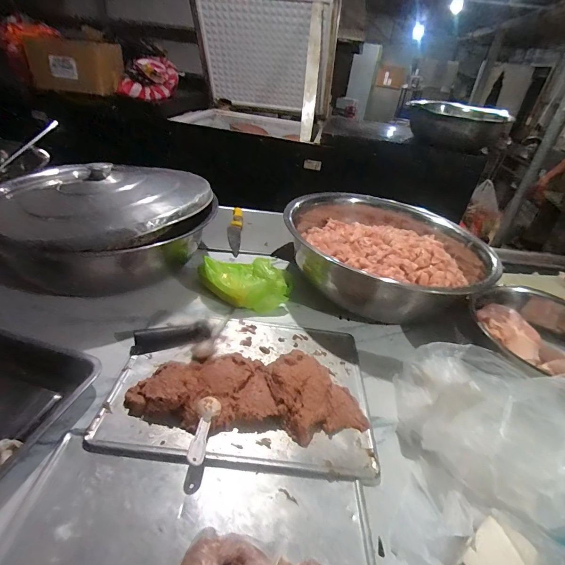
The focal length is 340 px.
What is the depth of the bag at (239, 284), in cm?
85.1
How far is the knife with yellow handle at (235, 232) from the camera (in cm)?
114.7
